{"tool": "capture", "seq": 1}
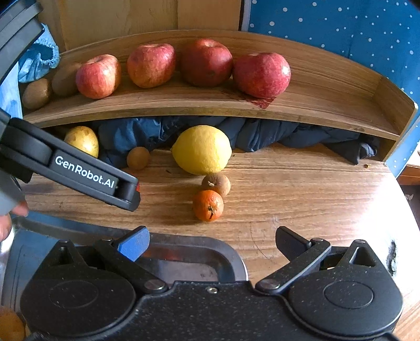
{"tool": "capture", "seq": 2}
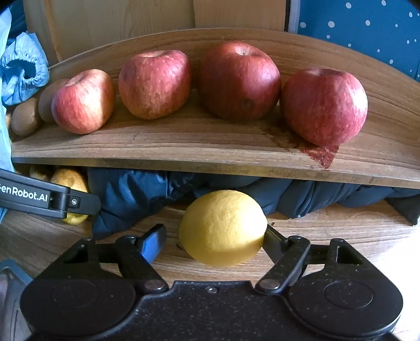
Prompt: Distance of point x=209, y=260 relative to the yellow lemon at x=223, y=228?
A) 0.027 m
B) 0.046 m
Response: A

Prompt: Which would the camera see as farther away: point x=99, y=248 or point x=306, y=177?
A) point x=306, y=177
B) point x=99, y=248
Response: A

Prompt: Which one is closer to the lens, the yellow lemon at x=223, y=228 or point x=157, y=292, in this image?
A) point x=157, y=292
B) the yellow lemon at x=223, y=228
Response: A

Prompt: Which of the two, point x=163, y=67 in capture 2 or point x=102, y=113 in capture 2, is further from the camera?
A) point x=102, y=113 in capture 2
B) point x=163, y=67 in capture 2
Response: A

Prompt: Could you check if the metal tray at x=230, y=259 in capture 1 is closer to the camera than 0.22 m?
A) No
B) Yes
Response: B

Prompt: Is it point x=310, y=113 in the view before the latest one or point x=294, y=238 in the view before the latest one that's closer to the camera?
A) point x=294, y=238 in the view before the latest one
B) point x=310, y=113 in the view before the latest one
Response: A

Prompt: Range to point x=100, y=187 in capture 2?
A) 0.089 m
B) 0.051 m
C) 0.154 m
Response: C

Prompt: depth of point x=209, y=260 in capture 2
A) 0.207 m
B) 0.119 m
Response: B

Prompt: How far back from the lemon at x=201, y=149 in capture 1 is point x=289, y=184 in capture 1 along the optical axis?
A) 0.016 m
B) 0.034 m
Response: B

